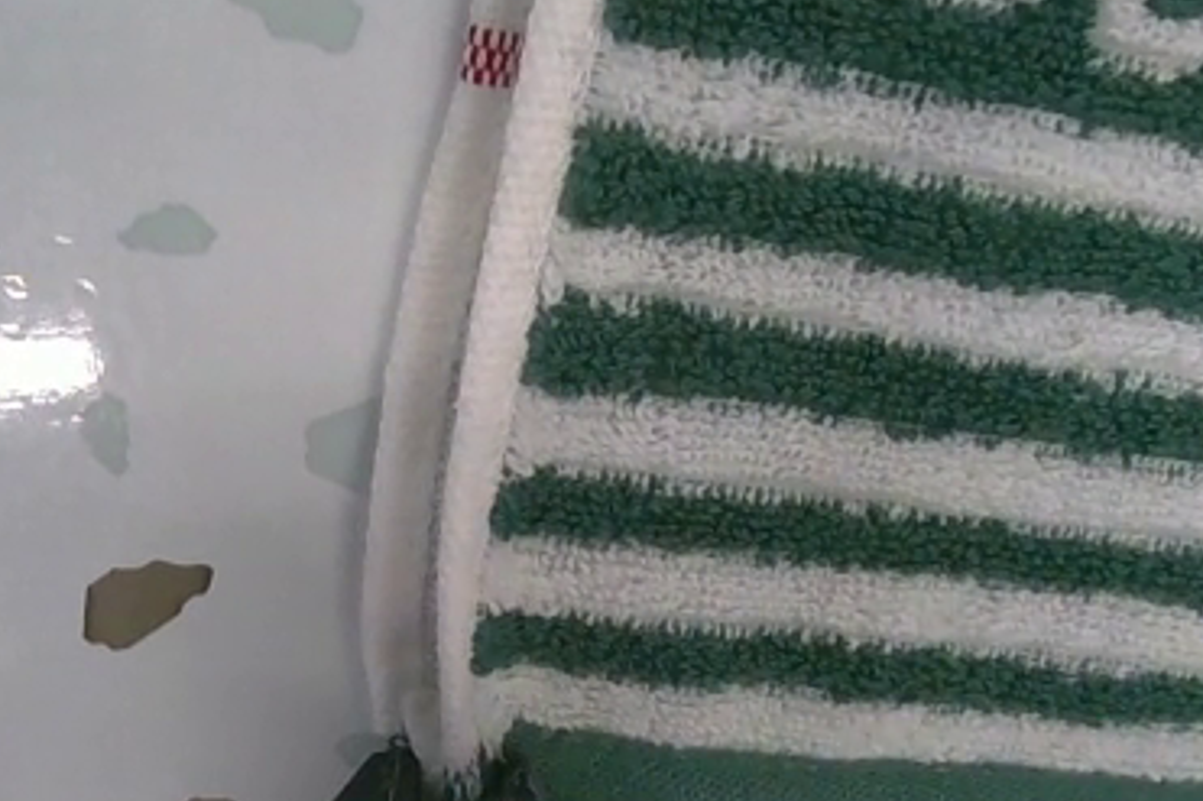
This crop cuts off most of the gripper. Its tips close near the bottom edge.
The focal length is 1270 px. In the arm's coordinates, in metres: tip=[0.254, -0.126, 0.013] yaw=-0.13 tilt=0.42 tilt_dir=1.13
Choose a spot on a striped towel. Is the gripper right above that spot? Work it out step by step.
Striped towel: pixel (964, 368)
Where the gripper would land: (448, 769)
Gap right in the picture ≈ 0.056 m
Gap up in the picture ≈ 0.048 m
Picture right, in the arm's axes = (cos(yaw), sin(yaw)) = (cos(-0.13), sin(-0.13)) = (0.992, -0.130)
Picture up, in the arm's axes = (-sin(yaw), cos(yaw)) = (0.130, 0.992)
Move = gap right · picture right + gap up · picture up = 0.056 · (0.992, -0.130) + 0.048 · (0.130, 0.992) = (0.062, 0.040) m
Target = tip + move = (0.254, -0.126) + (0.062, 0.040) = (0.316, -0.086) m
Length of the move = √(0.062² + 0.040²) = 0.074 m
Lined up (within 0.02 m)? 0.074 ≥ 0.02, so no
